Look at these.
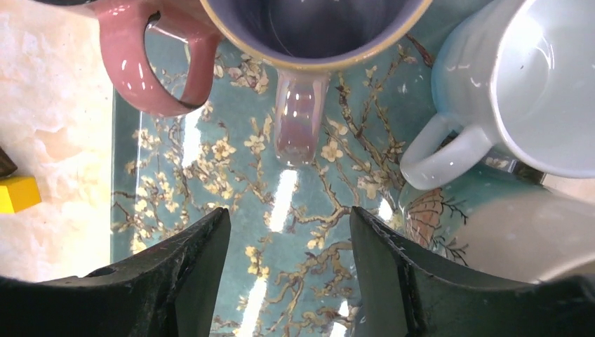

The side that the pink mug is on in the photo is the left.
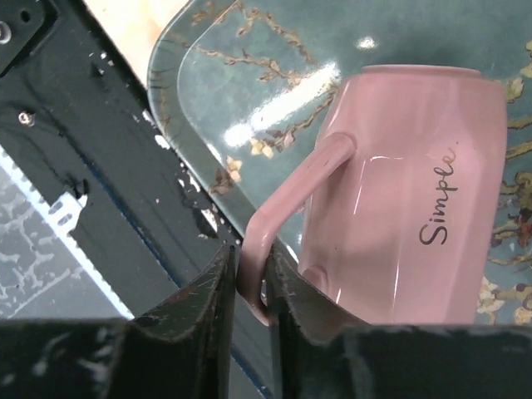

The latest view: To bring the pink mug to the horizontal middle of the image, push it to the left.
